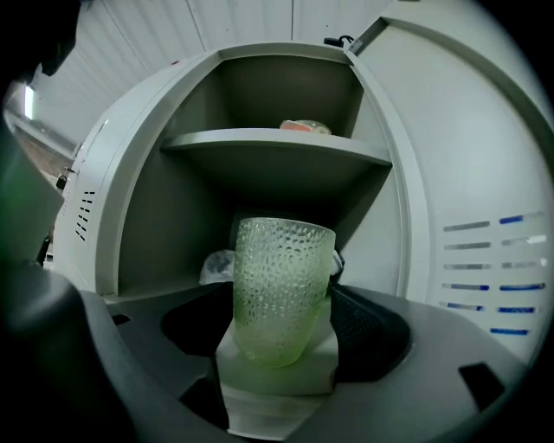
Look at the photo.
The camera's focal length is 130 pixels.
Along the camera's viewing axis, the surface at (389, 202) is 11.9 cm out.
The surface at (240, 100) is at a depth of 24.3 cm.
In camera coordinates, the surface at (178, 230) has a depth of 19.3 cm.
